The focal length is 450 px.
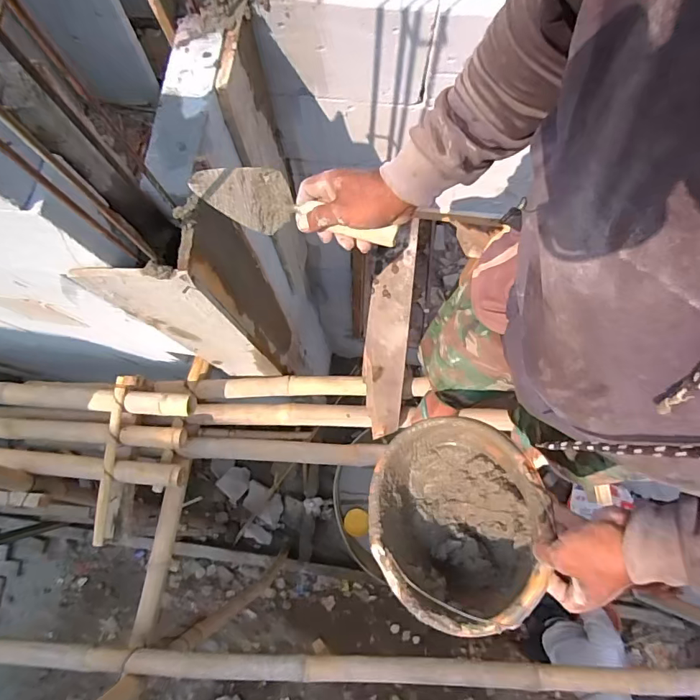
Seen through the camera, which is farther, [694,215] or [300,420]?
[300,420]

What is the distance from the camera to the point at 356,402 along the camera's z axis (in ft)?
4.569

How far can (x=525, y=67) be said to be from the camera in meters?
0.396

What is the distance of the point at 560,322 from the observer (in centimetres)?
32.9

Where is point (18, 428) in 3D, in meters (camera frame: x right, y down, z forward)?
(-0.957, 0.227, 1.289)

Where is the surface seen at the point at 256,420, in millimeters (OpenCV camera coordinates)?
(-283, 214, 1354)

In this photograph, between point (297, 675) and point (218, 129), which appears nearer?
point (218, 129)

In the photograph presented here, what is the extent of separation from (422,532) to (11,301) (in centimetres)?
93.8

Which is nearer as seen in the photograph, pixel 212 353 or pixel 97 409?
pixel 212 353

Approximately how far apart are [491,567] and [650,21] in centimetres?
65.8

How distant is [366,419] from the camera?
1343 mm

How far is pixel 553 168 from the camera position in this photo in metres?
0.286

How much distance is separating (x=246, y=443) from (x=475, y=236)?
948 millimetres

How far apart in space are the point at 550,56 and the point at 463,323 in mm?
323

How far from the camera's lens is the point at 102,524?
124.1cm

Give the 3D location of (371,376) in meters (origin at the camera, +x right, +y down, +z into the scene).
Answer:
(0.063, 0.078, 1.297)

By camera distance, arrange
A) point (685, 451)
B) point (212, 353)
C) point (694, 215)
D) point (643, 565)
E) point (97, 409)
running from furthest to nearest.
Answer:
point (97, 409), point (212, 353), point (643, 565), point (685, 451), point (694, 215)

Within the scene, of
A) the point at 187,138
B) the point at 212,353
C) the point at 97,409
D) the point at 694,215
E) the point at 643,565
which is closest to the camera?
the point at 694,215

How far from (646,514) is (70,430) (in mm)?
1371

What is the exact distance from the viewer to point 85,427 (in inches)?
50.21

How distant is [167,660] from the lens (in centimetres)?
117.2

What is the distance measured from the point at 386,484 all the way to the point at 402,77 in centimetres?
73.2

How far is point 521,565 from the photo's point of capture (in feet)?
2.067
